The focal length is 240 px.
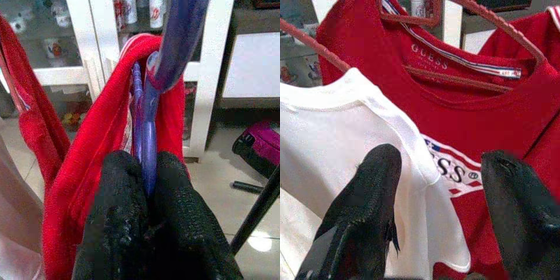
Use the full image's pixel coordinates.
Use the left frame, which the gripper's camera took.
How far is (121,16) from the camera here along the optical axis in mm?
683

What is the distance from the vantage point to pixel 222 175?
1017mm

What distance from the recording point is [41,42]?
889mm

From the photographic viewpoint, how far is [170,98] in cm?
13.3

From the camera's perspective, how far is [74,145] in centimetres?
10.0

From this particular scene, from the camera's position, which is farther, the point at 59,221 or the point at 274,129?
the point at 274,129

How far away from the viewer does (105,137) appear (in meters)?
0.109

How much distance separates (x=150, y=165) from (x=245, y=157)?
3.402 ft

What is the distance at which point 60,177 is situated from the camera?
0.096m

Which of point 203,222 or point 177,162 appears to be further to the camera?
point 177,162

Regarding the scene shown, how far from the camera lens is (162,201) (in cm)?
7.0

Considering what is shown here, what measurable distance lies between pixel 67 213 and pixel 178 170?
5.2 cm

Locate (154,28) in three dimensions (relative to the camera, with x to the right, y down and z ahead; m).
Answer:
(0.042, -0.330, 0.700)

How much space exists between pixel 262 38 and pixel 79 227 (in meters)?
0.742

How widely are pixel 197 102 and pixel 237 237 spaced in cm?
43.4

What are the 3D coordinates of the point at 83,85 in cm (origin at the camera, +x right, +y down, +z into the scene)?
(-20.9, -20.1, 85.7)

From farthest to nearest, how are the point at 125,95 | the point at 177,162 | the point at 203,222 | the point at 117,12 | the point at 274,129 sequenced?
1. the point at 274,129
2. the point at 117,12
3. the point at 125,95
4. the point at 177,162
5. the point at 203,222

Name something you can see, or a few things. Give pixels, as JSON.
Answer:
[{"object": "purple hanger", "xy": [155, 87]}]
